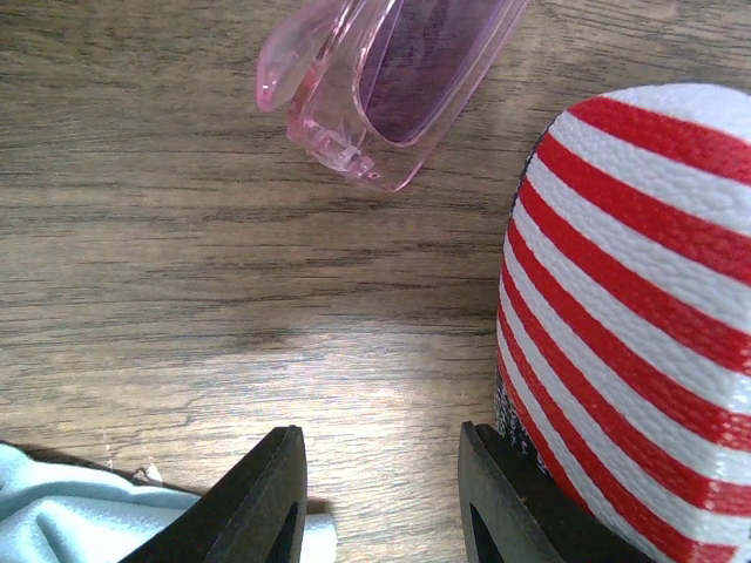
Prompt: My fingers vs the red-and-white striped case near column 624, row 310: how far apart, left to right?
(A) left: 29 mm
(B) right: 29 mm
Response: B

Prompt: Looking at the gripper, is the light blue cloth near column 63, row 513 off to its left or its right?
(A) right
(B) left
Response: B

Prompt: If we only count the gripper's forward direction, how far is the light blue cloth near column 63, row 513 from the fingertips?
Response: 8 mm

